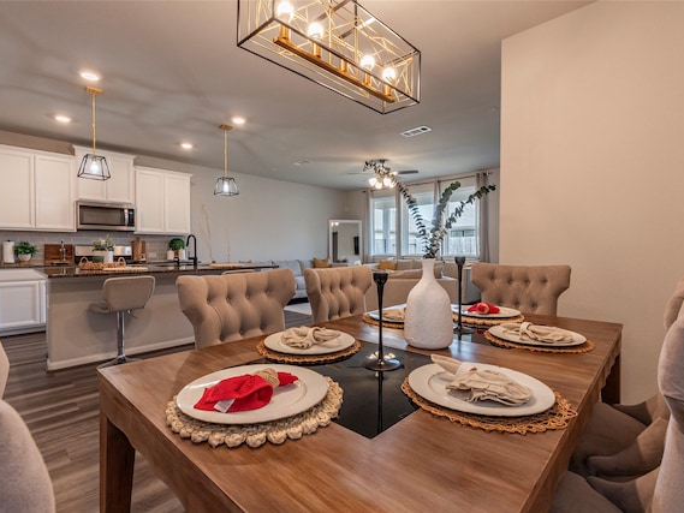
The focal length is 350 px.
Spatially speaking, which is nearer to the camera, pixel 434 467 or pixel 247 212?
pixel 434 467

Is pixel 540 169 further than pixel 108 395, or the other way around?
pixel 540 169

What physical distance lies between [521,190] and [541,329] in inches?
62.9

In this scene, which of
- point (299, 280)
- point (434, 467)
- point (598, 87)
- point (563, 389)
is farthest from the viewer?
point (299, 280)

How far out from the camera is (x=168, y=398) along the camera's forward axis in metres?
0.82

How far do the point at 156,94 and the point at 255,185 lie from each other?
3.89 meters

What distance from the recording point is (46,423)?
2205 millimetres

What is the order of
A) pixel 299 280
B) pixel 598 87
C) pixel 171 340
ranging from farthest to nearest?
1. pixel 299 280
2. pixel 171 340
3. pixel 598 87

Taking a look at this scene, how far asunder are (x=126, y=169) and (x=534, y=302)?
557cm

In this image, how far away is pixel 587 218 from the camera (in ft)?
7.63

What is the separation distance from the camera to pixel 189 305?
1.37 m

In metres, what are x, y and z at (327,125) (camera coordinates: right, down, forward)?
(-0.19, -1.66, 4.40)

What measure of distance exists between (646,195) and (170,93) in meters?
3.98

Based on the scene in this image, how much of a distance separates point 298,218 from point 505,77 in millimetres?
6035

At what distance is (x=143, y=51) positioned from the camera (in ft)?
8.89

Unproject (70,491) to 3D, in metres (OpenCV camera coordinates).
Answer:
(-1.27, 1.10, 1.60)

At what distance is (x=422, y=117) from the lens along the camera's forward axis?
164 inches

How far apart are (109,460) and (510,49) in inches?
130

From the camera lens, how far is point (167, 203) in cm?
564

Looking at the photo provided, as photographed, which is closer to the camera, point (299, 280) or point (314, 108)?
point (314, 108)

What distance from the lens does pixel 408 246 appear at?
8465 millimetres

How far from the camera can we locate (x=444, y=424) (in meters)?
0.72

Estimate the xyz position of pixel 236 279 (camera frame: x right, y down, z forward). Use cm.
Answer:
(-48, 10, 155)
